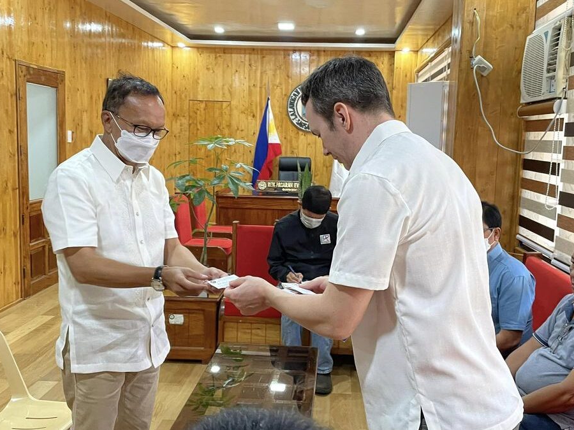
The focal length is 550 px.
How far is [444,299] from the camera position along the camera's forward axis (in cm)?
106

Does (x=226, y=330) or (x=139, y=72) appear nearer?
(x=226, y=330)

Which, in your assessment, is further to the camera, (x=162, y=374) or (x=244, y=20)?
(x=244, y=20)

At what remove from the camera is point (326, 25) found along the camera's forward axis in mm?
7811

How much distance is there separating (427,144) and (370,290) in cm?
33

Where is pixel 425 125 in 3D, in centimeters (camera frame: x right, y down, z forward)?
(102, -66, 403)

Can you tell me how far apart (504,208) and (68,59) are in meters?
4.63

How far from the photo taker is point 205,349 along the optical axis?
3.72 metres

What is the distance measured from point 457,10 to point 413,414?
124 inches

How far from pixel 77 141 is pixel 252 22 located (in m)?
3.17

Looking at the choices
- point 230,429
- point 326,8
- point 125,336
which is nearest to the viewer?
point 230,429

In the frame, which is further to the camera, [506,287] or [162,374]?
[162,374]

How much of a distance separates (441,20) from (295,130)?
3.23 metres

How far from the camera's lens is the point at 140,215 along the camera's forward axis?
67.3 inches

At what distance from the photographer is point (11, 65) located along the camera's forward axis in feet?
15.6

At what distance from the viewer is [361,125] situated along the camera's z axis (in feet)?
3.76

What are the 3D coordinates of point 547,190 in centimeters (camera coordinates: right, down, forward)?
(146, -14, 307)

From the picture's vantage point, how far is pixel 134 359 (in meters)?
1.66

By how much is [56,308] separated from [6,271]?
0.51 meters

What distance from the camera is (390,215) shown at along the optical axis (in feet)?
3.34

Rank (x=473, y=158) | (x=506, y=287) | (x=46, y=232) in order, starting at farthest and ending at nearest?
(x=46, y=232), (x=473, y=158), (x=506, y=287)

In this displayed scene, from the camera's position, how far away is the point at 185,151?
934cm

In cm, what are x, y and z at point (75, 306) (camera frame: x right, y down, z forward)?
(-62, 27, 162)
